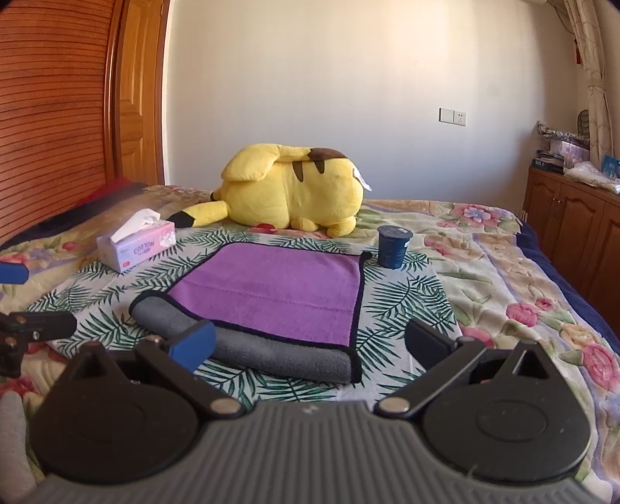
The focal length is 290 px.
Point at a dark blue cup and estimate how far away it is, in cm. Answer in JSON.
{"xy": [395, 239], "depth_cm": 47.7}
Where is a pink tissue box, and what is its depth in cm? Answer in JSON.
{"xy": [140, 245], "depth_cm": 45.6}
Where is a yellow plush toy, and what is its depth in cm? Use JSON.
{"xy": [281, 186], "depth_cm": 68.5}
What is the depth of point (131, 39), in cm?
110.4
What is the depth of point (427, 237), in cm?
69.1
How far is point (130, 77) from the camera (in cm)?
121.9
